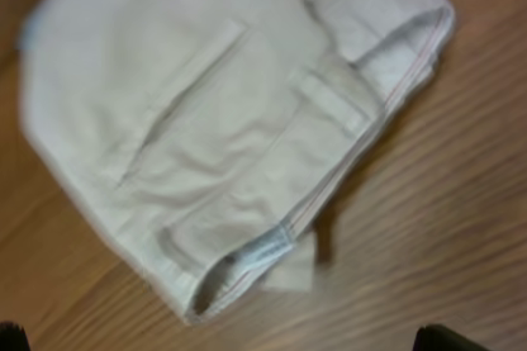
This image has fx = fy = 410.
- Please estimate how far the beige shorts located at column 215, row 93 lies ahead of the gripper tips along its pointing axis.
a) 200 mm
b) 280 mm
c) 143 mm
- a) 200 mm
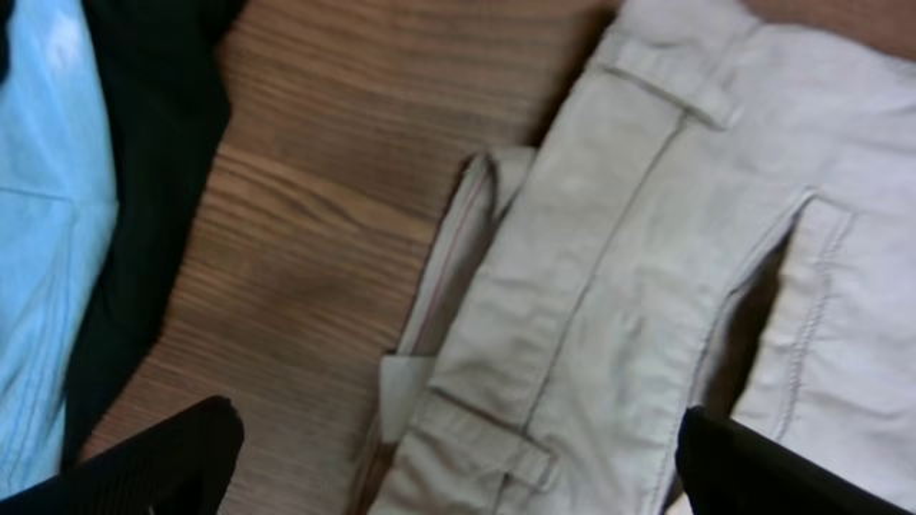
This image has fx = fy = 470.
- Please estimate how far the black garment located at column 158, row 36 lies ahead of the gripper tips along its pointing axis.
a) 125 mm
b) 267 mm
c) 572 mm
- a) 125 mm
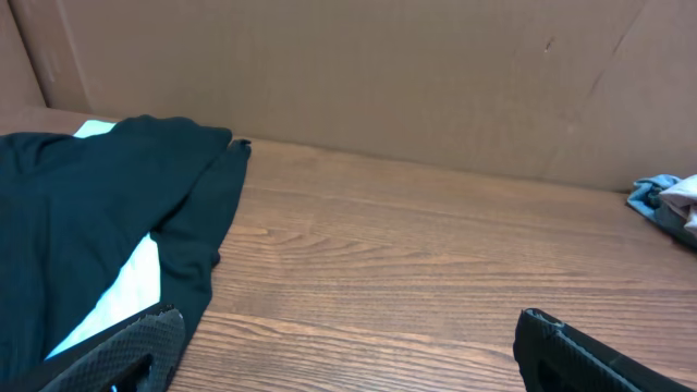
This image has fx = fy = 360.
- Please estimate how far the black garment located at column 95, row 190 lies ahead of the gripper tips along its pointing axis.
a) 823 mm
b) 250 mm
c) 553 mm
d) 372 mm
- b) 250 mm
